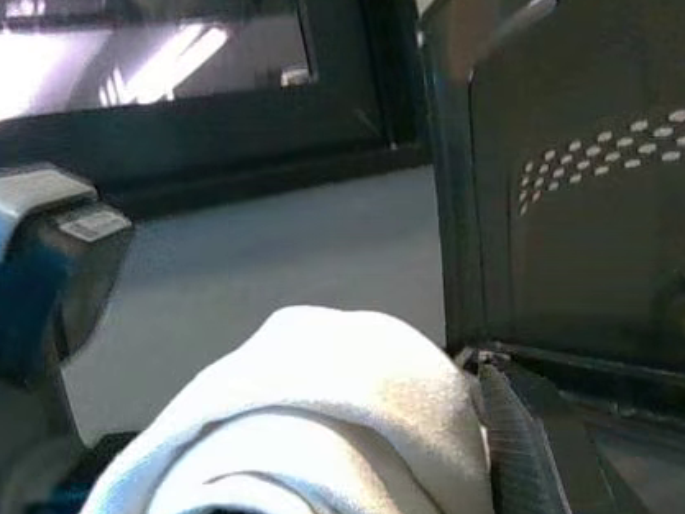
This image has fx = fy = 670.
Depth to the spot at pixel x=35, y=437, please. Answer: 13.5 cm.
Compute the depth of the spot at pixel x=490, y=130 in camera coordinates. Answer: 48.4 cm.
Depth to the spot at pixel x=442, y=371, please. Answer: 9.8 cm.
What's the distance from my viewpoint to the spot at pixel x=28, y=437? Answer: 13.4 cm.
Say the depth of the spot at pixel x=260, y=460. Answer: 7.6 cm.
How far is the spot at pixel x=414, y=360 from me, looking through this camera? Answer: 9.9 cm.
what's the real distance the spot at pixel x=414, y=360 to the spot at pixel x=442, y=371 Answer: 0.4 cm.
